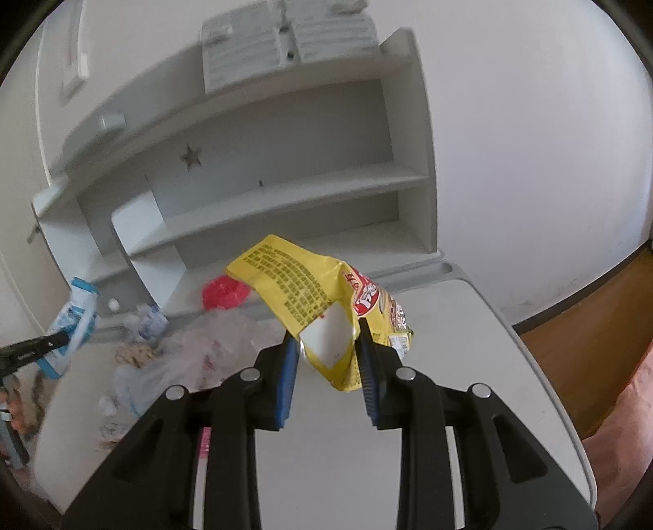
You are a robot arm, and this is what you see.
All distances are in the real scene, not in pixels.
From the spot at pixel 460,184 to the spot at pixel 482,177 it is 7 cm.
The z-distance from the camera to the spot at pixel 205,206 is 44 cm.
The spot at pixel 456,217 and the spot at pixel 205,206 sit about 55 cm from each other.
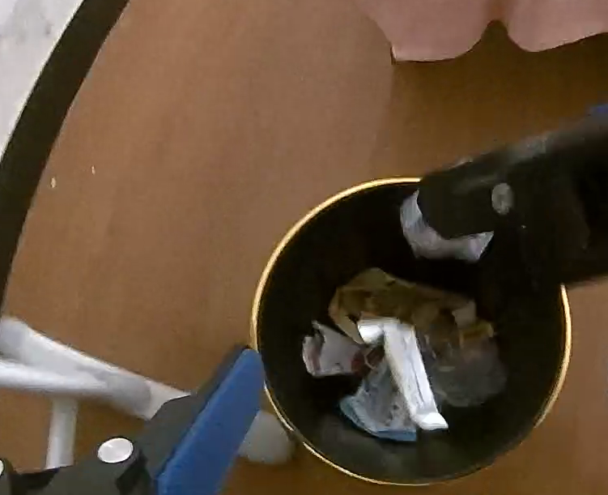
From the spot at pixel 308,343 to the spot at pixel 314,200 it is 24 cm.
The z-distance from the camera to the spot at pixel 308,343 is 48 cm.
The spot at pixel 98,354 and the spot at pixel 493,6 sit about 67 cm from each other.
